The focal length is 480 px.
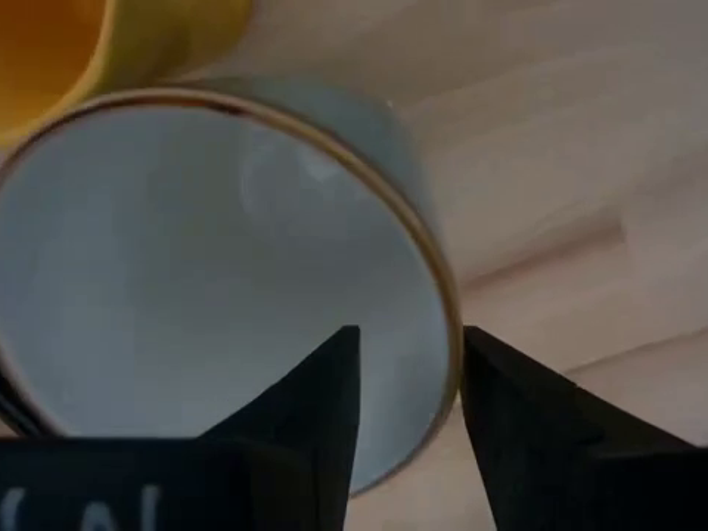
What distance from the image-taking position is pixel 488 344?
0.094m

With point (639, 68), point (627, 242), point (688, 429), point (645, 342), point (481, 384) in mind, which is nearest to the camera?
point (481, 384)

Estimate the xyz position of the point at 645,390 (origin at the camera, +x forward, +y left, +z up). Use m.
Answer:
(0.279, -0.176, -0.075)

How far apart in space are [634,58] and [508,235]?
0.331 feet

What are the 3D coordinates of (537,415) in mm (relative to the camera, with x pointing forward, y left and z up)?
(66, -26, -21)

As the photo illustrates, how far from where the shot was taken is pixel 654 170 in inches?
8.67

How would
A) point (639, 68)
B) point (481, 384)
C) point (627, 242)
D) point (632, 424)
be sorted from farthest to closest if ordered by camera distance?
point (627, 242) > point (639, 68) > point (481, 384) > point (632, 424)

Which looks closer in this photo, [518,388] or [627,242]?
[518,388]

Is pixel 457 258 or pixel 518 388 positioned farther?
pixel 457 258

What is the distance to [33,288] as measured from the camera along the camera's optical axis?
0.378ft

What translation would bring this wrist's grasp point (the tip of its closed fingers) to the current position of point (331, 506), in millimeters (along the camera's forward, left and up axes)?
(-35, 18, -17)

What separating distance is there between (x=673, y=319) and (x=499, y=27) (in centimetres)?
19.2

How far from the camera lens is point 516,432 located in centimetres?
7.3

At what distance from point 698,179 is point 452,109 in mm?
135

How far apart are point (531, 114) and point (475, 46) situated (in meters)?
0.032

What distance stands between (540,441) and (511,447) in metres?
0.012

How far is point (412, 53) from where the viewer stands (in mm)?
171

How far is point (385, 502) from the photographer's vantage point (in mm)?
354

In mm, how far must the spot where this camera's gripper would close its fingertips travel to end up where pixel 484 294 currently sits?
163

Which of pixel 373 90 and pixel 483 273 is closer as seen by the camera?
pixel 373 90

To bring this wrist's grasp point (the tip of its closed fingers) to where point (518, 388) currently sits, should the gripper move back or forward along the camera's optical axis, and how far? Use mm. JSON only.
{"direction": "back", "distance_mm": 36}

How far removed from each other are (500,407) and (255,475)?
0.052 metres

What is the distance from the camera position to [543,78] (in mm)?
169

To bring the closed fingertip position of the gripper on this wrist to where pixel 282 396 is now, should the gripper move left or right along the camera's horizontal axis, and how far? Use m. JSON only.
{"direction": "left", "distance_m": 0.025}

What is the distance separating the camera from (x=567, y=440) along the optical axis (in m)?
0.059

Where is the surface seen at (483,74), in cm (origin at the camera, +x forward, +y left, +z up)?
(17.1, -4.7, 6.9)

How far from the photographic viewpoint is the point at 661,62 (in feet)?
0.531
